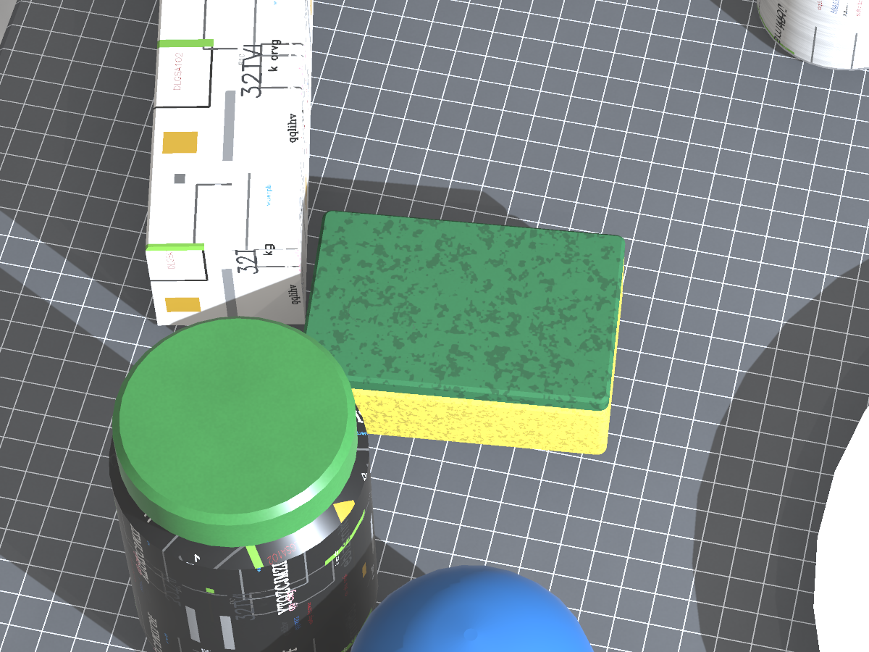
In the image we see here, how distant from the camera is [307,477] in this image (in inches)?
31.65

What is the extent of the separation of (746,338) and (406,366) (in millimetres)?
106

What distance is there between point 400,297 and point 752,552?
121 mm

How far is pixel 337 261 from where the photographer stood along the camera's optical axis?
0.918 m

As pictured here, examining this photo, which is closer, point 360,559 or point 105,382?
point 360,559

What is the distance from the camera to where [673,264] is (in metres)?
0.952

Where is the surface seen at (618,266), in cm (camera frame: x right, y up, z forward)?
(5.2, 1.7, 91.5)

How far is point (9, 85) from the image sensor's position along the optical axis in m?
0.992

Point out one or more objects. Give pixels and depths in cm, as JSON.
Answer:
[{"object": "jar", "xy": [244, 492], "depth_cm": 80.2}]

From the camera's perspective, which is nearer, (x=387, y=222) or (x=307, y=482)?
(x=307, y=482)

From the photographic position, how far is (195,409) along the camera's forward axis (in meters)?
0.815

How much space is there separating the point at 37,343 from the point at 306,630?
0.144 m

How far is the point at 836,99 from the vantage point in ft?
3.227

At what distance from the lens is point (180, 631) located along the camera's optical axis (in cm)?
85.1

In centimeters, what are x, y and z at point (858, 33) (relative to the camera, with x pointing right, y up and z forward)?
(12.6, 8.7, 96.9)

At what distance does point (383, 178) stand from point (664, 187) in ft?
0.274

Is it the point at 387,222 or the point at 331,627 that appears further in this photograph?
the point at 387,222

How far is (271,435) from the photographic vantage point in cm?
81.1
